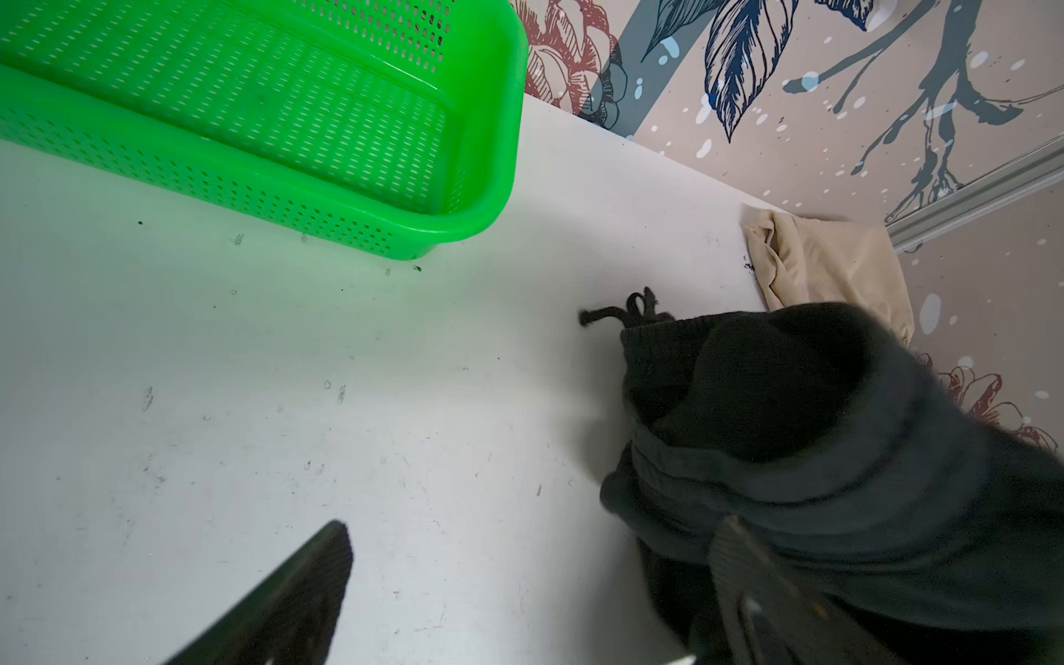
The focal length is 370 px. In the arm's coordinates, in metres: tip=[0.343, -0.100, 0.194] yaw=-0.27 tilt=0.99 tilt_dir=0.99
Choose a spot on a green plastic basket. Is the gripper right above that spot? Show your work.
Green plastic basket: pixel (334, 116)
Where the gripper would land: (404, 529)
Offset right in the picture ≈ -0.103 m
Offset up in the picture ≈ 0.299 m
Picture right, in the arm's axes = (cos(yaw), sin(yaw)) = (cos(-0.27), sin(-0.27)) = (0.964, -0.267)
Picture up, in the arm's axes = (-sin(yaw), cos(yaw)) = (0.267, 0.964)
Move = offset right · picture right + offset up · picture up = -0.103 · (0.964, -0.267) + 0.299 · (0.267, 0.964) = (-0.019, 0.316) m
Target = tip + move = (0.343, -0.100) + (-0.019, 0.316) = (0.324, 0.216) m
Distance to move = √((-0.019)² + 0.316²) = 0.317 m
Lined up (within 0.02 m)? 0.317 ≥ 0.02, so no
